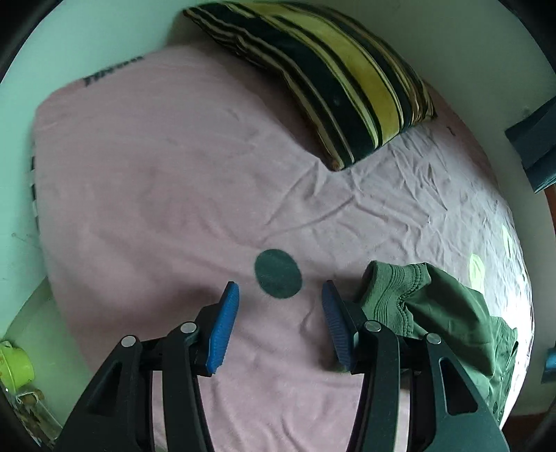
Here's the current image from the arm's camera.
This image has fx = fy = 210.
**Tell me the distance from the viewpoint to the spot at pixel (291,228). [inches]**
6.4

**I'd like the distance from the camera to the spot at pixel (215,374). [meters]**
0.116

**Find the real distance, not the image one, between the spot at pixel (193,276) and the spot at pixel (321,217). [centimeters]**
11.0

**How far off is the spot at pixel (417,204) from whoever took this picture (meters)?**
0.219

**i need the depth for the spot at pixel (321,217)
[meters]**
0.174

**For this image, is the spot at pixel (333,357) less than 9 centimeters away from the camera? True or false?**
false

